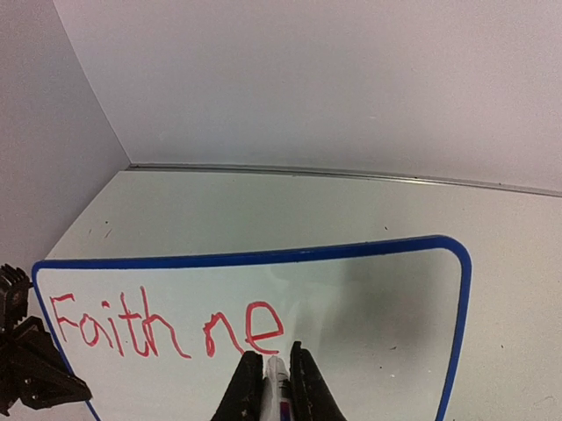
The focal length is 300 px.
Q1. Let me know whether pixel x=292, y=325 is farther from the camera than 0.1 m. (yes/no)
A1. yes

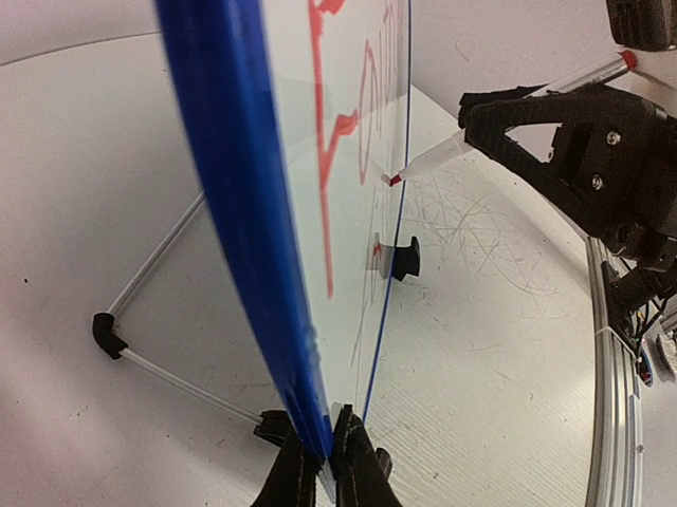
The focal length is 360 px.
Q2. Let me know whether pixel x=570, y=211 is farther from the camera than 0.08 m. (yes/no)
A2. yes

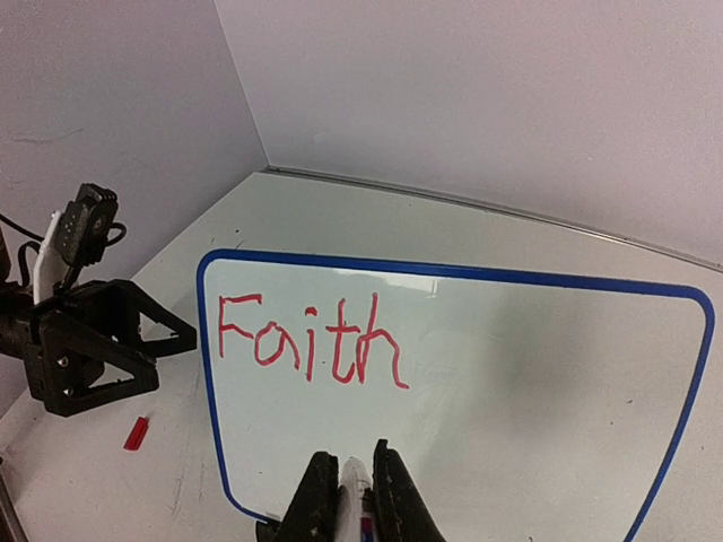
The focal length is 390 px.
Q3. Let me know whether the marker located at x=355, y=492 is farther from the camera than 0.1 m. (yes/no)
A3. no

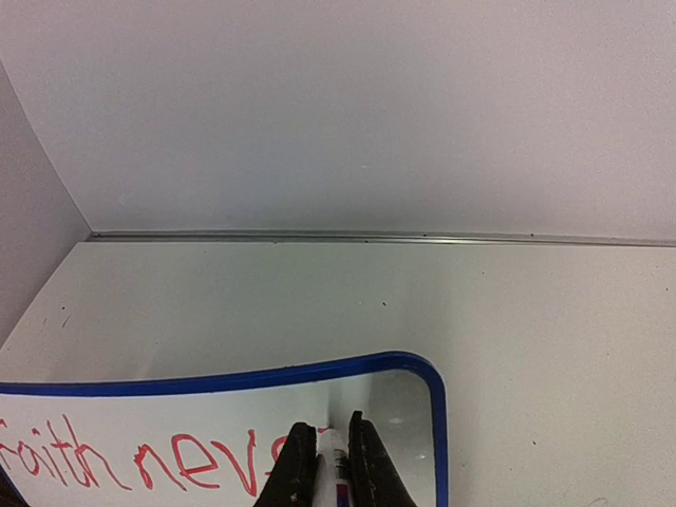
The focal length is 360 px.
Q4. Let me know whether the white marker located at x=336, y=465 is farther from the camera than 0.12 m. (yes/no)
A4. no

